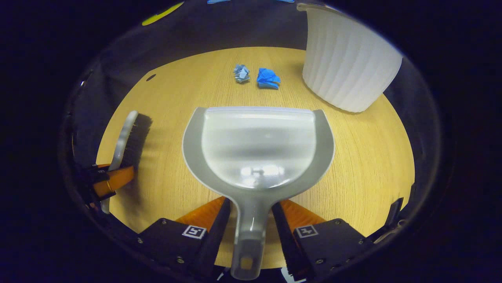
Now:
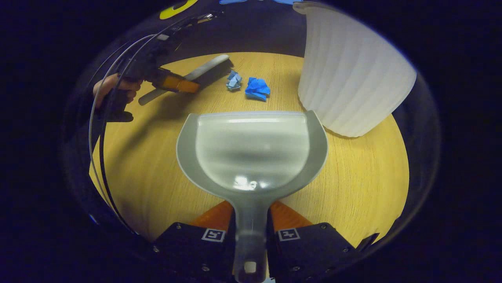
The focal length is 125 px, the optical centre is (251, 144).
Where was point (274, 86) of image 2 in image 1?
[280, 76]
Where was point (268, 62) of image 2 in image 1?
[264, 54]
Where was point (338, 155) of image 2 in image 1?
[350, 128]
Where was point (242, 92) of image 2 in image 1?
[252, 83]
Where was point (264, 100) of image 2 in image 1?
[276, 88]
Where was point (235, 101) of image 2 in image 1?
[248, 92]
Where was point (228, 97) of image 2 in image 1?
[239, 88]
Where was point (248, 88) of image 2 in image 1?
[259, 78]
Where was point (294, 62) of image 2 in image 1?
[287, 52]
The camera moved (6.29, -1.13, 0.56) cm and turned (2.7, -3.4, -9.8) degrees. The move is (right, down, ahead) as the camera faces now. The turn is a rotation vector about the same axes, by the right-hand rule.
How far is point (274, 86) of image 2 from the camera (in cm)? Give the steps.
In image 1: (280, 76)
Lens distortion: too large to triangulate
Estimated depth ≈ 25.6 cm
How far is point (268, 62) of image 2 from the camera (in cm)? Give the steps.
In image 1: (264, 54)
Lens distortion: too large to triangulate
Estimated depth ≈ 32.1 cm
